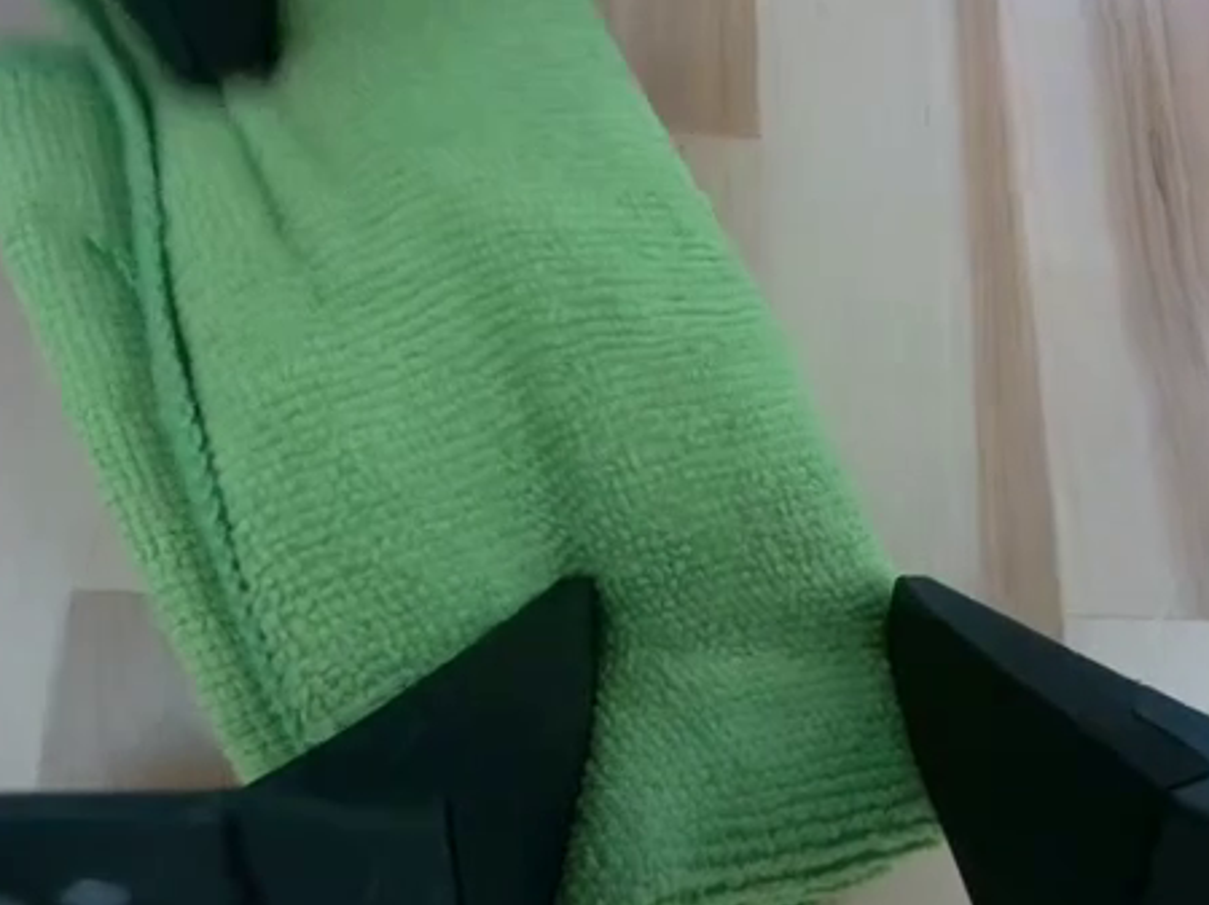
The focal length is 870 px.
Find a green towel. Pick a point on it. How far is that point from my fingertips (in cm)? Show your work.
Where the fingertips would meet: at (735, 621), depth ≈ 11.0 cm
Green towel: at (412, 339), depth ≈ 11.2 cm
Forward = object depth - fingertip depth = 11.2 - 11.0 = 0.2 cm
Right of the fingertips ≈ -4.1 cm
Down from the fingertips ≈ -3.6 cm
Straight-line distance = sqrt(forward^2 + right^2 + down^2) = sqrt(0.2^2 + (-4.1)^2 + (-3.6)^2) = 5.5 cm
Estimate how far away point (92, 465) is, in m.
0.10
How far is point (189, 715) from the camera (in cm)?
10.5
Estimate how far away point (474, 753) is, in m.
0.06
